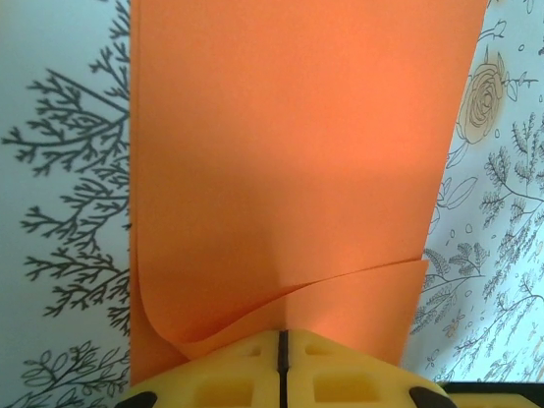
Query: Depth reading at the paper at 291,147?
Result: 7.9cm.
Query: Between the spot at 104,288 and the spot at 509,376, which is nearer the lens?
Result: The spot at 104,288.
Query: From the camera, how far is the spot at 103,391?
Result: 6.8cm.
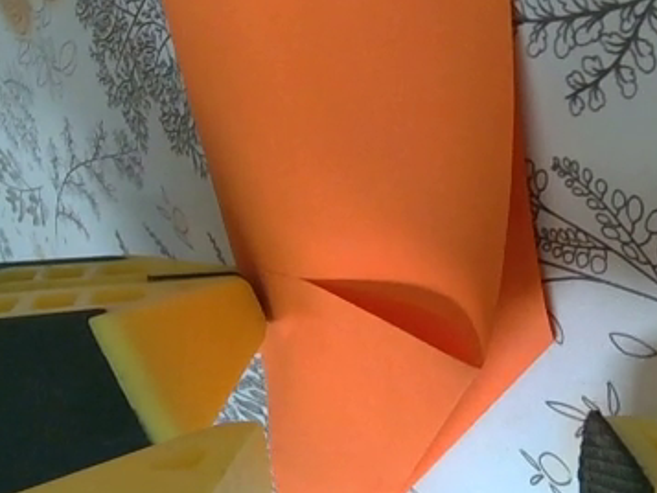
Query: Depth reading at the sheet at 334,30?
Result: 11.1cm.
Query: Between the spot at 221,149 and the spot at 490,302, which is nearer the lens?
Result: The spot at 490,302.
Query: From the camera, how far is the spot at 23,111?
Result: 28.4cm.
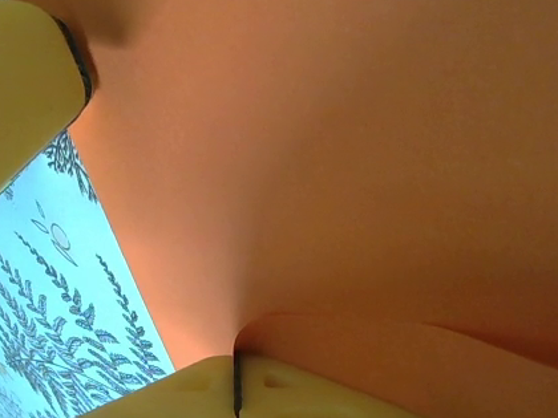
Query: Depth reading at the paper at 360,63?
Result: 5.4cm.
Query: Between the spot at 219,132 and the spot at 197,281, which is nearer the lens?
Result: The spot at 219,132.
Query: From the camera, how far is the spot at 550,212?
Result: 5.0cm.
